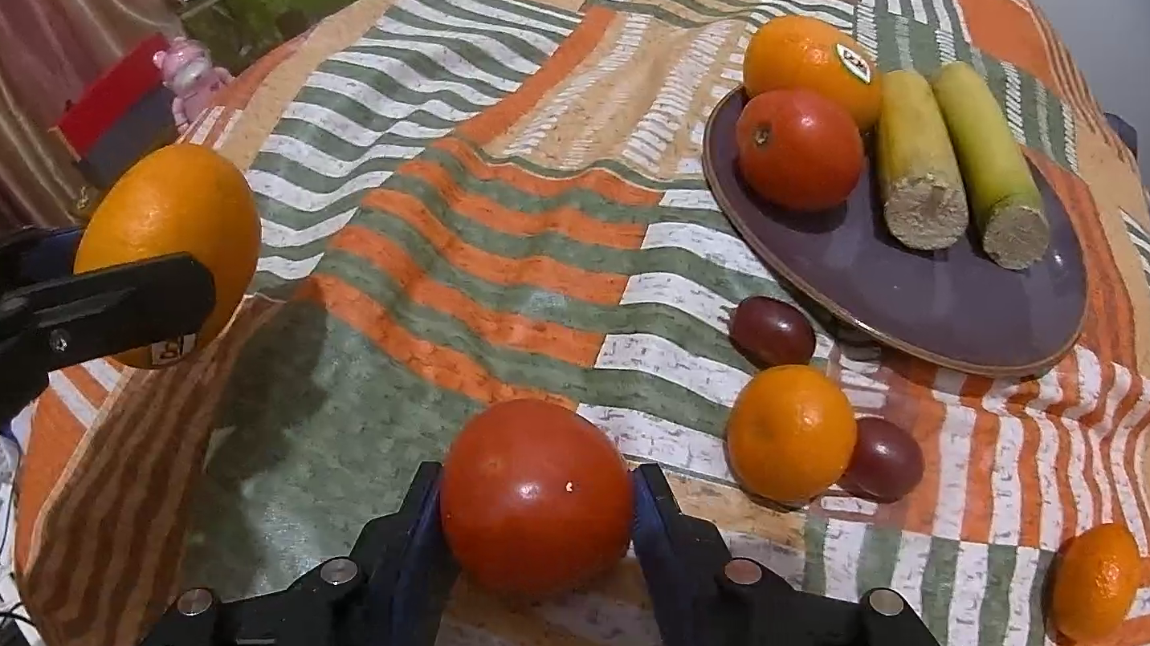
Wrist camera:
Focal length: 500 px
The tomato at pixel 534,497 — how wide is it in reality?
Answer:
Maybe 4.0 centimetres.
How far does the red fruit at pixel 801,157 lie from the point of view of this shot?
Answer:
Maybe 14.4 centimetres.
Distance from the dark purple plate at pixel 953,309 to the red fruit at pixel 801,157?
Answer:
The distance is about 8.1 centimetres.
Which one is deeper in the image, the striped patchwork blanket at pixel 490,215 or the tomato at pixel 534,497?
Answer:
I'd go with the striped patchwork blanket.
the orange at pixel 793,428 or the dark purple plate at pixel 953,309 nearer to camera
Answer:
The orange.
